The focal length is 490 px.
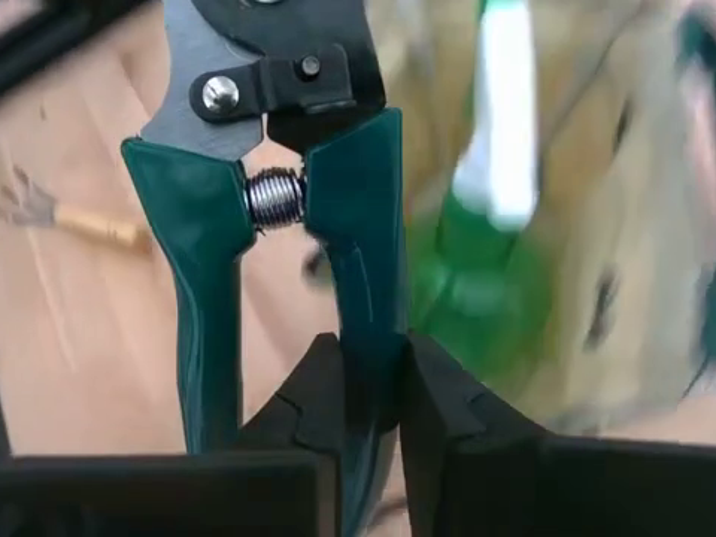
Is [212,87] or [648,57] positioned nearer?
[212,87]

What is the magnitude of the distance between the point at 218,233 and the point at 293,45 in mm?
36

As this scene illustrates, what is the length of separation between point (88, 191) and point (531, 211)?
36.6cm

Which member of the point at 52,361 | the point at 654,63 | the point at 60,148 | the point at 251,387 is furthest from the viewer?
the point at 60,148

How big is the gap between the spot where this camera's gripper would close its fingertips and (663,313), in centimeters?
10.4

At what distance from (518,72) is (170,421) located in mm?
276

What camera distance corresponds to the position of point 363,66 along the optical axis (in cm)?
8.4

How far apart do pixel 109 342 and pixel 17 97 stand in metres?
0.305

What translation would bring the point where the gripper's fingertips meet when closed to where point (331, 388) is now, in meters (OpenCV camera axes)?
(-0.005, 0.000, -0.034)

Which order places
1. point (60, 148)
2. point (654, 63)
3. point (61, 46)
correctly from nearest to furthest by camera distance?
1. point (654, 63)
2. point (60, 148)
3. point (61, 46)

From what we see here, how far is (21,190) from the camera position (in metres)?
0.405

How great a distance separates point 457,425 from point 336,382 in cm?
2.1

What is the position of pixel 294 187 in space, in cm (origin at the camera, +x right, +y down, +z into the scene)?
(-1.2, -1.5, 8.9)

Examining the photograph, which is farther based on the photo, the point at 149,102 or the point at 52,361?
the point at 149,102

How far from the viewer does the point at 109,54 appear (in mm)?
456

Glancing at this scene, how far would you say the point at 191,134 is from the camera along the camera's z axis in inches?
3.33

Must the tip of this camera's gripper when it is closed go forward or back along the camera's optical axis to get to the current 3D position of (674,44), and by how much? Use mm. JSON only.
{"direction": "forward", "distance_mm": 71}

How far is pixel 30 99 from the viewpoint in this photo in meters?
0.451

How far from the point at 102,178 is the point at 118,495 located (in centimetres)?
42.4

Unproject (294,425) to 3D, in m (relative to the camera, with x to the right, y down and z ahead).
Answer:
(-0.008, 0.021, 0.063)

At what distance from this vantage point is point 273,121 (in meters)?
0.085

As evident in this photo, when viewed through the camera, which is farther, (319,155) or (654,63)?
(654,63)

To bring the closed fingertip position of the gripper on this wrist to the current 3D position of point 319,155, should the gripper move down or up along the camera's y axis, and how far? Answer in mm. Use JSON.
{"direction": "up", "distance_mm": 39}

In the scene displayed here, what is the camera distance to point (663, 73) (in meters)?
0.180

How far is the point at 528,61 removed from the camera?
0.553 ft

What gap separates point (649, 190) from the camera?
0.170 metres

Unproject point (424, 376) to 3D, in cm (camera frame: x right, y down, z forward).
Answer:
(1.1, 1.8, 8.2)
